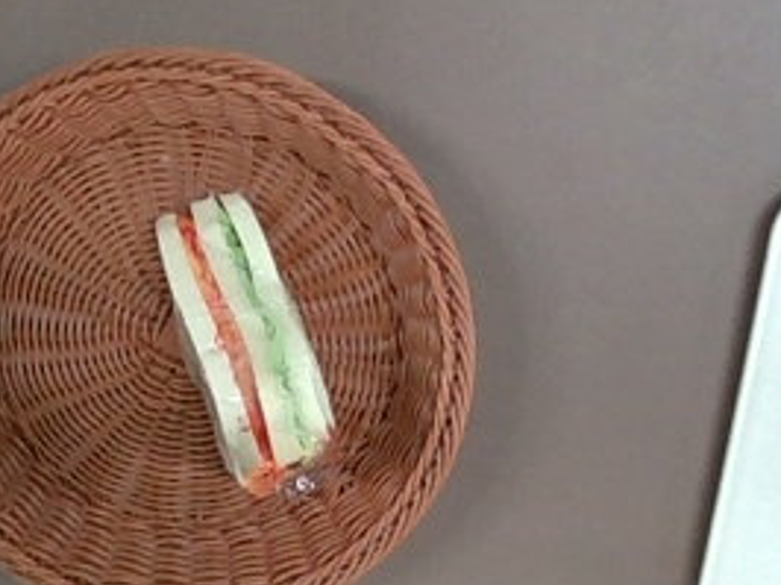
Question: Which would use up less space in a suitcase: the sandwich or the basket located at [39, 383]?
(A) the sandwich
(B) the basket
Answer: (A)

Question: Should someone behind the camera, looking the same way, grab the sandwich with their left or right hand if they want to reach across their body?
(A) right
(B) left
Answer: (A)

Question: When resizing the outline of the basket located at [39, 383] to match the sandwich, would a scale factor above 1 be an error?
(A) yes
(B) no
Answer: (A)

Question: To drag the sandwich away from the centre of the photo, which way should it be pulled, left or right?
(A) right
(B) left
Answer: (B)

